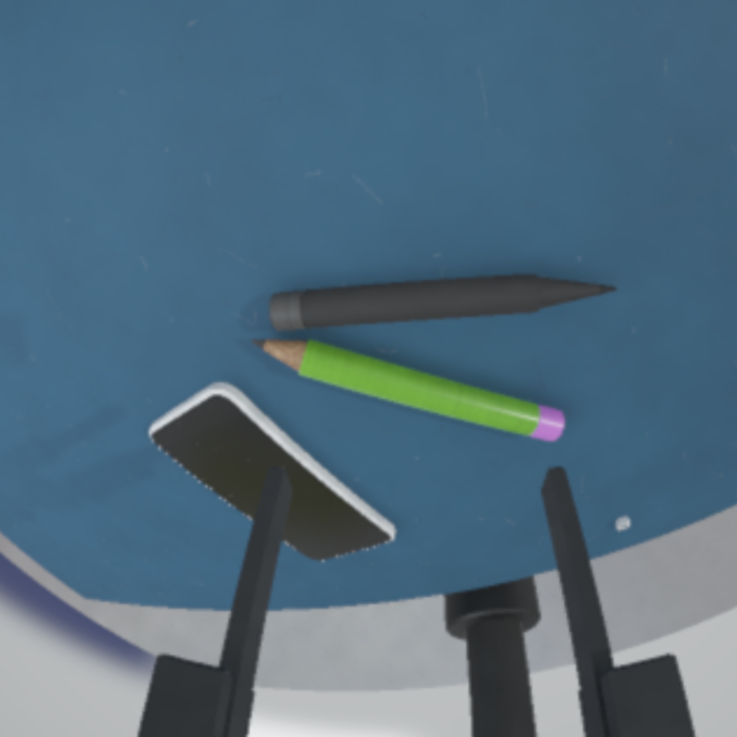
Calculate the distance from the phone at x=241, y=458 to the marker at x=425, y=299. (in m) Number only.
0.141
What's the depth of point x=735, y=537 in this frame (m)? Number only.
1.846
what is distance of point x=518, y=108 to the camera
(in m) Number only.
0.129
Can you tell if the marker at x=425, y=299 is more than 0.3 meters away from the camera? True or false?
false
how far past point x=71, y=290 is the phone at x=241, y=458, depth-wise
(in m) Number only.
0.048
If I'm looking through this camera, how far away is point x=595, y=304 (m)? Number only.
0.173
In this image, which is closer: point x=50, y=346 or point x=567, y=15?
point x=567, y=15
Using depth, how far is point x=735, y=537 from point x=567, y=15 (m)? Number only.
2.913
